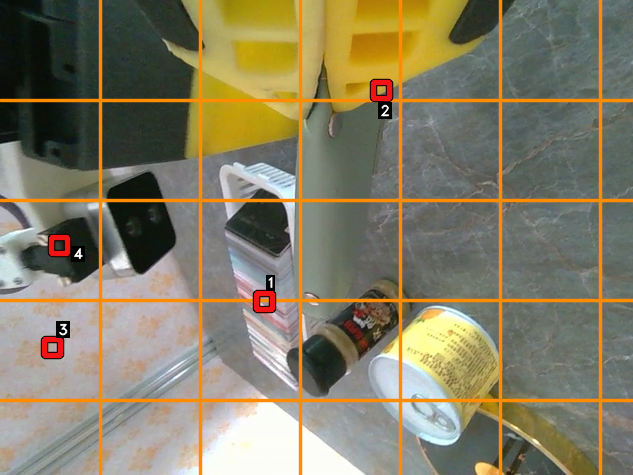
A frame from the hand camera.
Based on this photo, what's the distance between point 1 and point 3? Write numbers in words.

Twenty-two inches.

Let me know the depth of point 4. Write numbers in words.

Six inches.

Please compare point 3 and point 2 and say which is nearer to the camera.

Point 2.

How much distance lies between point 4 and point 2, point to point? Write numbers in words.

Six inches.

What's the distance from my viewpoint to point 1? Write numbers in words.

Fifteen inches.

